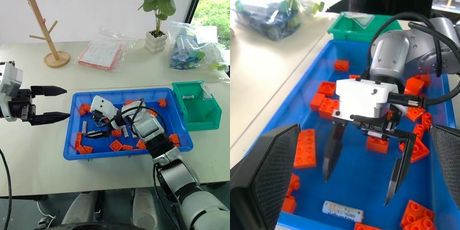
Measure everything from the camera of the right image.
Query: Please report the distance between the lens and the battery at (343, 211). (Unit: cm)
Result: The battery at (343, 211) sits about 22.0 cm away.
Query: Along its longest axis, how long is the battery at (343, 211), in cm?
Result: It measures roughly 4.9 cm.
